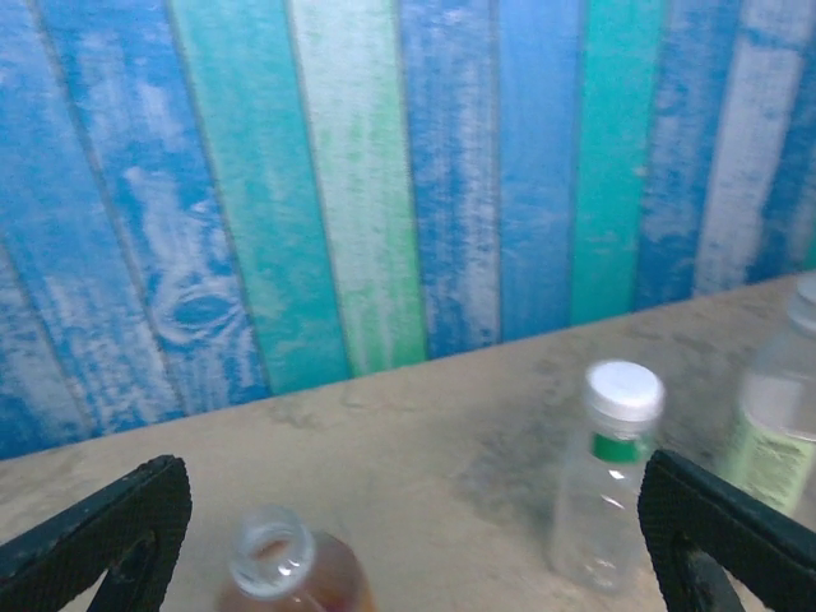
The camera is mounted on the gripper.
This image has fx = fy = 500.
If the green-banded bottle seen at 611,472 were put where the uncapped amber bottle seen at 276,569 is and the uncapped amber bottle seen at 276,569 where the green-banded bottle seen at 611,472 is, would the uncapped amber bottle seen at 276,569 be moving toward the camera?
no

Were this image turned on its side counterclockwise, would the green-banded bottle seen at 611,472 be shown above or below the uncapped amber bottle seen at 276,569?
above

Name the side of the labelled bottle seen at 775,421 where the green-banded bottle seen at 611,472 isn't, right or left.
right

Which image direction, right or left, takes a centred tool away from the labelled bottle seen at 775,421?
left

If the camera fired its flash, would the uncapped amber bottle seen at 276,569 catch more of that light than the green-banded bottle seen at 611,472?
yes

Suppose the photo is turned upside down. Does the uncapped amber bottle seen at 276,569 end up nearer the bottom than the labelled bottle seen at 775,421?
no

